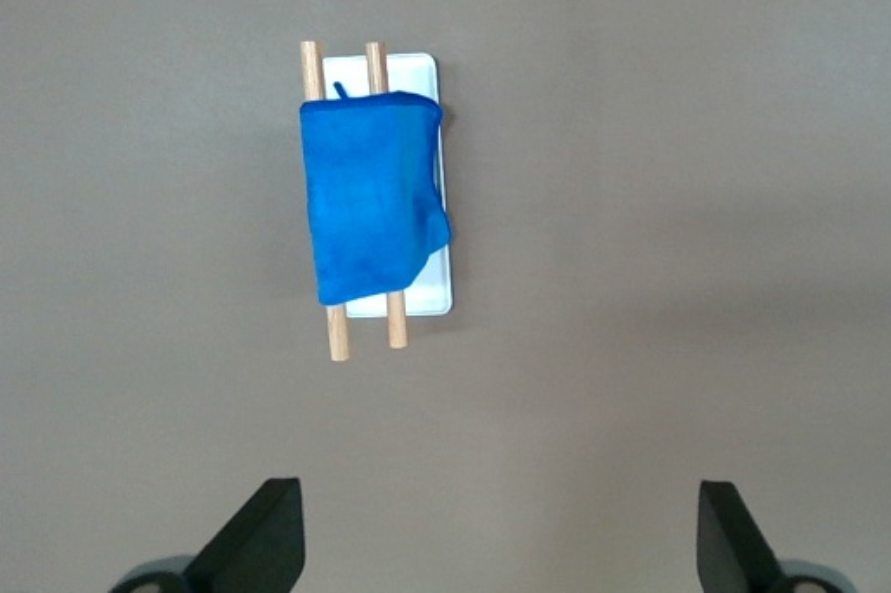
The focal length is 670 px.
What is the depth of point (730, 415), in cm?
67.4
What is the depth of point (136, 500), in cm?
69.1
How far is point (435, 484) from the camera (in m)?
0.687
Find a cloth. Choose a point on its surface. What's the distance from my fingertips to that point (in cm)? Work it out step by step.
Where the fingertips would meet: pixel (500, 521), depth ≈ 16.4 cm
Cloth: pixel (377, 217), depth ≈ 52.2 cm
Ahead = object depth - fingertip depth = 52.2 - 16.4 = 35.8 cm
Right of the fingertips ≈ -11.8 cm
Down from the fingertips ≈ -10.1 cm
Total distance = √(ahead² + right² + down²) = √(35.8² + (-11.8)² + (-10.1)²) = 39.0 cm
